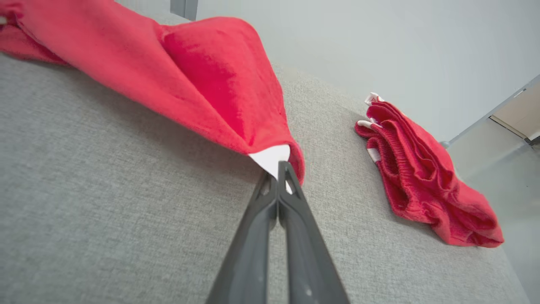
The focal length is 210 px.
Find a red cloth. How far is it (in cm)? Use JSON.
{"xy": [432, 199], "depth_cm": 17.9}
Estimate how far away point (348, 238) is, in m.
0.157
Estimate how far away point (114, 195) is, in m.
0.114
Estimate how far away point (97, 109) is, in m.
0.139
